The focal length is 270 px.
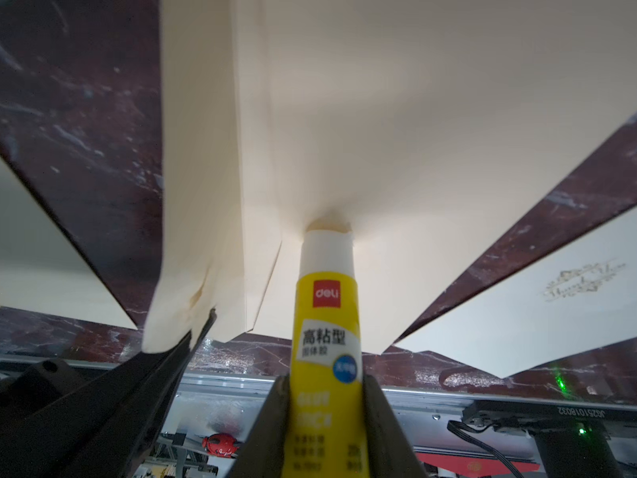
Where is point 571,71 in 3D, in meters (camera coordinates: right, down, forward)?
(0.067, -0.041, 0.069)

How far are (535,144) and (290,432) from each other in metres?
0.110

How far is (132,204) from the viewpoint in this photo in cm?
12.4

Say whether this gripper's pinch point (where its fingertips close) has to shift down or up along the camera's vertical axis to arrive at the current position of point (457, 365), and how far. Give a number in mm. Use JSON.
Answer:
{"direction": "down", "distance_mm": 52}

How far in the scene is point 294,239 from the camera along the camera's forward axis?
0.128 m

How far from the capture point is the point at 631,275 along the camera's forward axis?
123mm

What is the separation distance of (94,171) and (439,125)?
5.23 inches

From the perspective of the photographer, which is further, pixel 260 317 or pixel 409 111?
pixel 260 317

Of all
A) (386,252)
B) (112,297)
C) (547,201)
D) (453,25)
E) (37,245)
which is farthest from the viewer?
(112,297)

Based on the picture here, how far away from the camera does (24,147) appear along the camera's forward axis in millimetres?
107

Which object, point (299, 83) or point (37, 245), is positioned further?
point (37, 245)

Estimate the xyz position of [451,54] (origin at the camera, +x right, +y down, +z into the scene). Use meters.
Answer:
(0.035, -0.045, 0.069)

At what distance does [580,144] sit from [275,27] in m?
0.097

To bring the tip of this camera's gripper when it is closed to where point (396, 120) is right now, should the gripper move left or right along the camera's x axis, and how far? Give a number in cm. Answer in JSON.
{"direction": "right", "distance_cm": 2.2}

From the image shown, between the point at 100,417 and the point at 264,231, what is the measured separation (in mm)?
94

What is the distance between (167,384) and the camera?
12.3 cm

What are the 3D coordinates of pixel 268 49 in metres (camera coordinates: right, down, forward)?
(-0.014, -0.048, 0.073)

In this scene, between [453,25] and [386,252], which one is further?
[386,252]

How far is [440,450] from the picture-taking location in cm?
53.4

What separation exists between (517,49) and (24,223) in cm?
21.8

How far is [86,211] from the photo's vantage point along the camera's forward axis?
0.131m

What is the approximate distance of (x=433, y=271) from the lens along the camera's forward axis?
13.6cm

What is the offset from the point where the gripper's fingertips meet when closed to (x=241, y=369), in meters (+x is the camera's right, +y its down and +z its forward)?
(-0.087, 0.083, 0.202)

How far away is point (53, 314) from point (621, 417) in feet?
1.893

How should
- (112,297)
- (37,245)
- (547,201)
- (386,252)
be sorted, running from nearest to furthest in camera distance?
(547,201) < (386,252) < (37,245) < (112,297)

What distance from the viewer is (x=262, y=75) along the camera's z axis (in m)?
0.078

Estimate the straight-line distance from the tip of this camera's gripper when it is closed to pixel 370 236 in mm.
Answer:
60
